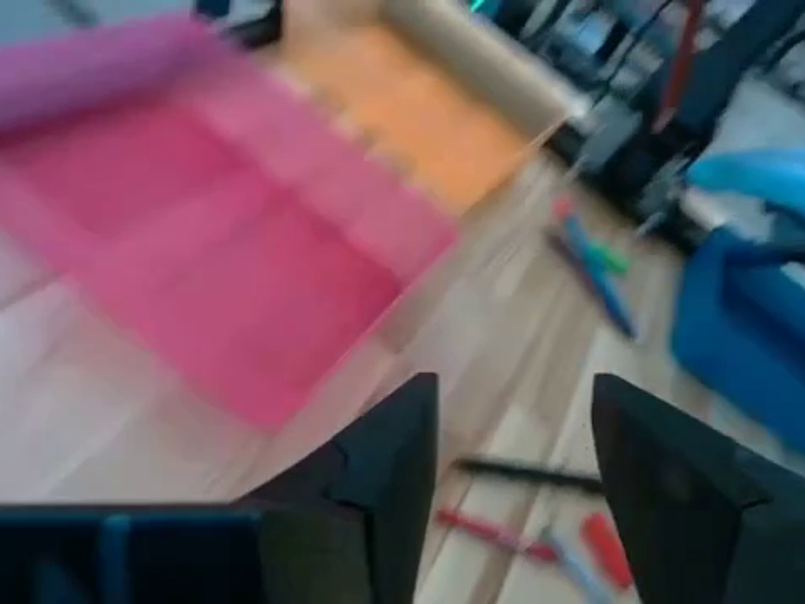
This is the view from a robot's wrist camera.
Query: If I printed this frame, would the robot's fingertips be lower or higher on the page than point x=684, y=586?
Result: higher
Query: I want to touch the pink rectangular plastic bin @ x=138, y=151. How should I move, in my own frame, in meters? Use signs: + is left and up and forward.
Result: [0.242, 0.029, 0.286]
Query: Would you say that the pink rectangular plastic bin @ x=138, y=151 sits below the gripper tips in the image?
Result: no
